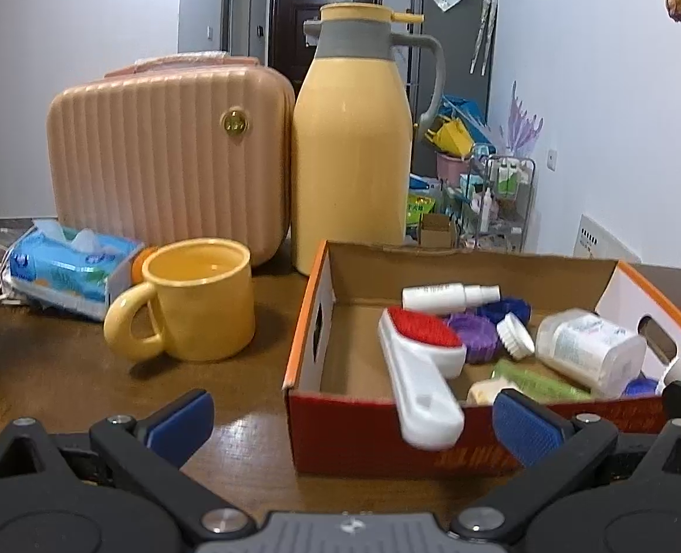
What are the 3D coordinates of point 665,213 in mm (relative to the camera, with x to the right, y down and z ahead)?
(867, -173, 933)

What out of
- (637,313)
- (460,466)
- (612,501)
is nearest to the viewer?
(612,501)

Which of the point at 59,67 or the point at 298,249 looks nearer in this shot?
the point at 298,249

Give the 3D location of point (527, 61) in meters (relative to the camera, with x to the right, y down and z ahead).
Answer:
(0.961, -1.126, 1.940)

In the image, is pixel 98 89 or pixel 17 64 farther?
pixel 17 64

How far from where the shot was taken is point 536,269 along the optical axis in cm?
42.2

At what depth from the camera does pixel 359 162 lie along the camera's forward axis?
17.71 inches

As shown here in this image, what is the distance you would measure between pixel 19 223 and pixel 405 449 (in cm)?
367.4

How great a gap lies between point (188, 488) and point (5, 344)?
0.42 meters

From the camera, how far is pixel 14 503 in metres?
0.05

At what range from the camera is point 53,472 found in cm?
6.6

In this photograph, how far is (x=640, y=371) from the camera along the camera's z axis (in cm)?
30.4

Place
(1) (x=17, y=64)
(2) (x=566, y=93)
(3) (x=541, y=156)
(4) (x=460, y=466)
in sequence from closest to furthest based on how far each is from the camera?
(4) (x=460, y=466) < (2) (x=566, y=93) < (3) (x=541, y=156) < (1) (x=17, y=64)

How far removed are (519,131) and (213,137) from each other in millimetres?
2094

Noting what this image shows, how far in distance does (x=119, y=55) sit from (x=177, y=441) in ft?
9.61

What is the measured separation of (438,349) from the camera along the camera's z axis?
272 mm

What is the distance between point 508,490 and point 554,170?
1.90 meters

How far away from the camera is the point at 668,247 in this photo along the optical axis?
920 millimetres

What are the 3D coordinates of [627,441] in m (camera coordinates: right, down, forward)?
(0.069, 0.039, 0.083)

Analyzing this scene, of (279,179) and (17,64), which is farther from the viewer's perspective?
(17,64)

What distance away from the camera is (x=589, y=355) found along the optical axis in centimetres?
29.9

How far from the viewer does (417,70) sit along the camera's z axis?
268.1 centimetres

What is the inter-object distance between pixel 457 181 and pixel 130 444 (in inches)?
99.67
